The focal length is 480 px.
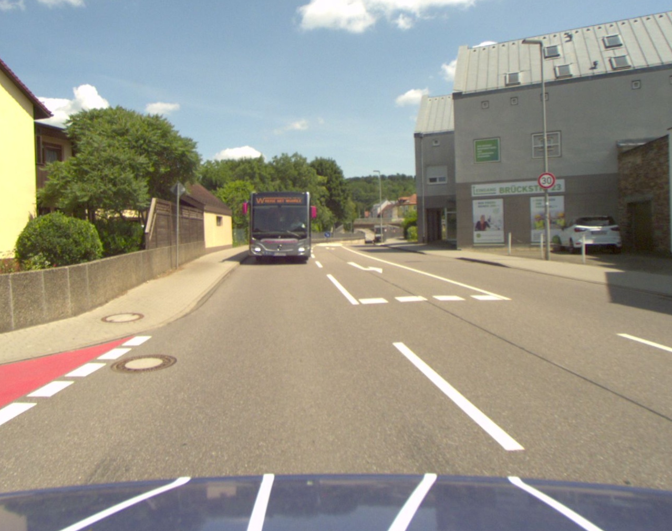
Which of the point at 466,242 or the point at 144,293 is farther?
the point at 466,242

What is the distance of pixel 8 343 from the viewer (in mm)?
6980

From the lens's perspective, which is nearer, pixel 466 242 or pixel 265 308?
pixel 265 308

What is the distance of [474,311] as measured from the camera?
9317mm

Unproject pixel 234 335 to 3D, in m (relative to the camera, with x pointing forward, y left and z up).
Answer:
(7.59, 1.69, -1.11)

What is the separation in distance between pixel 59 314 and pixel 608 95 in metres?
25.9

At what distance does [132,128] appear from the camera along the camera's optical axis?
13.7 metres

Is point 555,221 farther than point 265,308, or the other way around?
point 555,221

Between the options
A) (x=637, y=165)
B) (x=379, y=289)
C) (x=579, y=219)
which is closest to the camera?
(x=379, y=289)

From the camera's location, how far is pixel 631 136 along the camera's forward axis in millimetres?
24401

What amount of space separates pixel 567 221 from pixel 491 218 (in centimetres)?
347

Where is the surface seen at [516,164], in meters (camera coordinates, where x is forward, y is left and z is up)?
(26.10, -9.04, 5.31)

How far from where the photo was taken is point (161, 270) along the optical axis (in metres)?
14.2

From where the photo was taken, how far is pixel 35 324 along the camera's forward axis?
7439 mm

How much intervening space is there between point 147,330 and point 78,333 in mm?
1148

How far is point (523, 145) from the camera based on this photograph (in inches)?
1021

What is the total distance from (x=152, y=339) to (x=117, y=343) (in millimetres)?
534

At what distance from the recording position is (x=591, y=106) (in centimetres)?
2480

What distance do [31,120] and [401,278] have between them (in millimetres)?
13257

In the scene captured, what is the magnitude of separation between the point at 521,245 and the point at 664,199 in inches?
273

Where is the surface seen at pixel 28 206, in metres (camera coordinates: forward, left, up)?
(14.65, 10.37, 1.97)

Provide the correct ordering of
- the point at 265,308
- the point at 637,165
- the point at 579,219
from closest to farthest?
the point at 265,308 < the point at 637,165 < the point at 579,219

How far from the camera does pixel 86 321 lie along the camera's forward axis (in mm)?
8374
